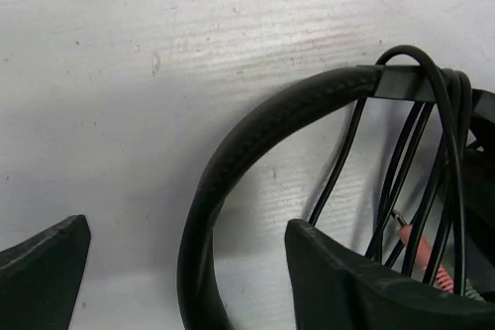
the padded headband at <212, 199> forward offset from the fingertips along the gripper's axis (inches) = 0.2
the padded headband at <212, 199> left/right of gripper = right
the reddish plug at <426, 253> offset from gripper (L/R) (inches; positive means right) = 4.3
the reddish plug at <426, 253> distance from viewpoint (inches) = 6.9
